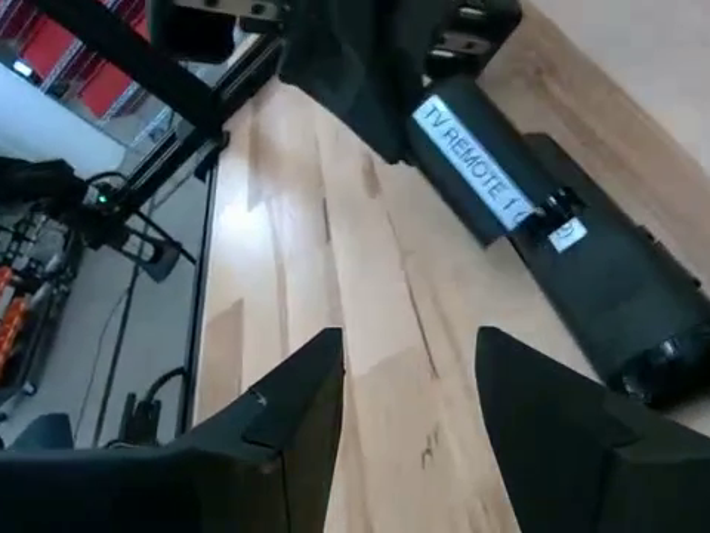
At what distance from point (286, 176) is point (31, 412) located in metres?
3.085

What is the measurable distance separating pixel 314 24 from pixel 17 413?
3478 millimetres

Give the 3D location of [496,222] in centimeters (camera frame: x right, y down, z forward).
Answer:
(4.9, -1.5, 16.7)

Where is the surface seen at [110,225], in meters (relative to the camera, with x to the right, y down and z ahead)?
(-0.342, -0.057, 0.678)

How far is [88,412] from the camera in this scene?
2.246 m

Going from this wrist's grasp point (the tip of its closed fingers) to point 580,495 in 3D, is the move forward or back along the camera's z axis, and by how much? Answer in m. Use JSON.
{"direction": "back", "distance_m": 0.045}

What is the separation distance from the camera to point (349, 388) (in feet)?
0.806

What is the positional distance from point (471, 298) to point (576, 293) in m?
0.064

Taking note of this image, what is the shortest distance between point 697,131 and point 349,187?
20.5 centimetres

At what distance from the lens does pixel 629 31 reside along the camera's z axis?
0.232 metres

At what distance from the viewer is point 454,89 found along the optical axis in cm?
18.0

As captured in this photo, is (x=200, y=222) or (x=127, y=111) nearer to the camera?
(x=200, y=222)

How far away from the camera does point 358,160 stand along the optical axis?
34.5 centimetres

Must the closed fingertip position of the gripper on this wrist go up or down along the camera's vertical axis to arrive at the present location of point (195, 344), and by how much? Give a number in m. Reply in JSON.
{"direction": "down", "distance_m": 0.041}

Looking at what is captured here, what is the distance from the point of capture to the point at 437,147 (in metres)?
0.179

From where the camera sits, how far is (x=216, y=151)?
1.789ft

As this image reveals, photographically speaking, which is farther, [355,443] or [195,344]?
[195,344]

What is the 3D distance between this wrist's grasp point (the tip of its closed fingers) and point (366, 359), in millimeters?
141

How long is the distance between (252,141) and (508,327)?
37.8 centimetres

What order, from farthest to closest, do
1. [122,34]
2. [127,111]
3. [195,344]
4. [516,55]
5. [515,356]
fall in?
[127,111]
[122,34]
[195,344]
[516,55]
[515,356]

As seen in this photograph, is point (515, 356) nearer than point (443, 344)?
Yes

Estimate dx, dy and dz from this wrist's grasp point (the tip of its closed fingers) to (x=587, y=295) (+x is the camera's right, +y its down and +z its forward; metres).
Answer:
(0.065, -0.009, 0.049)

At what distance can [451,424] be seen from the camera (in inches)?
7.76

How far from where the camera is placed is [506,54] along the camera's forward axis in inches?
11.39

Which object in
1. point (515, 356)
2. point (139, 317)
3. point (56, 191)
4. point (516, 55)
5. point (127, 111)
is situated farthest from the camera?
point (127, 111)

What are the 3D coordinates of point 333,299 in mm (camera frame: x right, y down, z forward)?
(-13, 20, 288)

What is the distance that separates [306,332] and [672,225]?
0.195 metres
